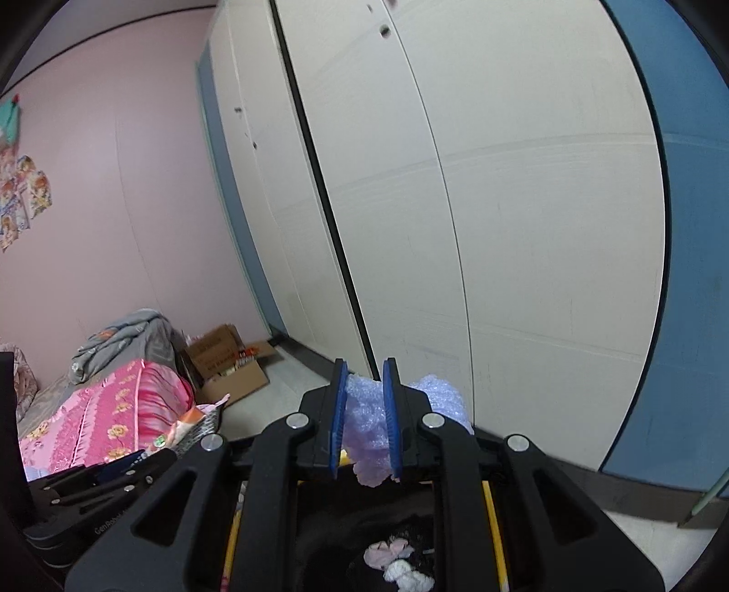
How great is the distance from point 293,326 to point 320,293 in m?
0.482

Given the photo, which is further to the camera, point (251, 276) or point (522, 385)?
point (251, 276)

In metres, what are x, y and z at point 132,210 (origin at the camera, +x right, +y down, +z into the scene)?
(-1.378, -0.507, 1.158)

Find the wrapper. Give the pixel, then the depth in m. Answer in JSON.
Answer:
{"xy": [187, 428], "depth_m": 0.157}

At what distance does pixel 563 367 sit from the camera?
15.33 inches

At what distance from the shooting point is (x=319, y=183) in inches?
27.80

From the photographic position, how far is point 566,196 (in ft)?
0.962

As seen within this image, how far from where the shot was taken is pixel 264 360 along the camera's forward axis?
1700mm

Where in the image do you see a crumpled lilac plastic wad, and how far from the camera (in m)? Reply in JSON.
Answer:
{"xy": [369, 428], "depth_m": 0.115}

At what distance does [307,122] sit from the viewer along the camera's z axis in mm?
633

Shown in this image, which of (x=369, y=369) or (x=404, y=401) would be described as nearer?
(x=404, y=401)

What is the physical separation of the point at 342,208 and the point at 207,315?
1323 millimetres

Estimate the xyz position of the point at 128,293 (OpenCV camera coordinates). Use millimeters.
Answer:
(-1407, -19, 1210)

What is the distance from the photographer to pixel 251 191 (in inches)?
42.92

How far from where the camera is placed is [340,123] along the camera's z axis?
553 millimetres

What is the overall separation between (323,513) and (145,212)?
174.3 cm

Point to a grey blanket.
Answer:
(127, 347)

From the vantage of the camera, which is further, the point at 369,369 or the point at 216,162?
the point at 216,162

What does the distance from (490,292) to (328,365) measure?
91.6 cm

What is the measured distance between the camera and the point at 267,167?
89.2 centimetres
